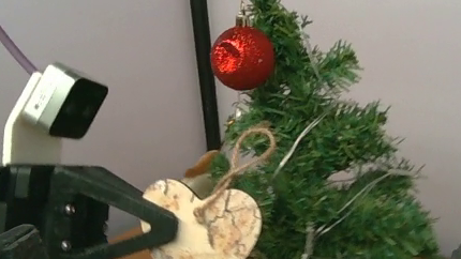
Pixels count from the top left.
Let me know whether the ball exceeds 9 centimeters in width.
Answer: No
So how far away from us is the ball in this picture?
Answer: About 30.1 centimeters
